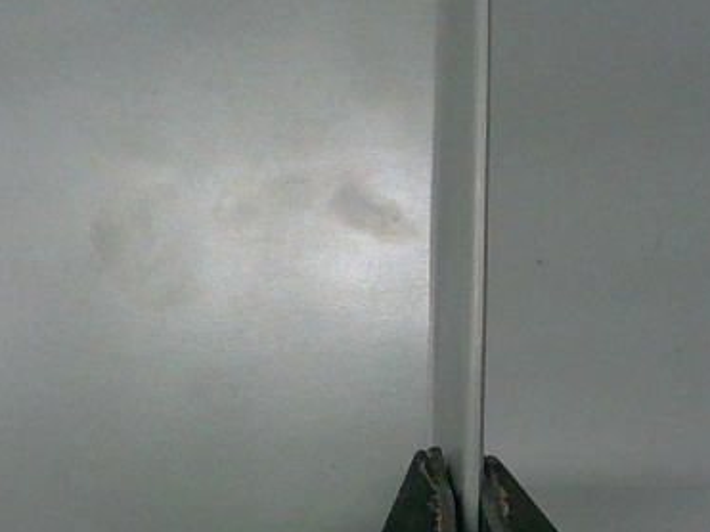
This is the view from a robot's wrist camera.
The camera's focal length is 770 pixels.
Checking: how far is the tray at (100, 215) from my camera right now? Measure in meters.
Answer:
around 0.127 meters
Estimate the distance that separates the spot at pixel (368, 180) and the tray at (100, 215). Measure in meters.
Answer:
around 0.045 meters
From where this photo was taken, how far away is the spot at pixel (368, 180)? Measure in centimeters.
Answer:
around 11.7 centimeters
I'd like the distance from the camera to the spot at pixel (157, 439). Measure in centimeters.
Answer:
around 11.7 centimeters
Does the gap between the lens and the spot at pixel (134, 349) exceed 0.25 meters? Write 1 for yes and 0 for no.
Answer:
0
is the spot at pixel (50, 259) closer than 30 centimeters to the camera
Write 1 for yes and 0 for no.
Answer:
1
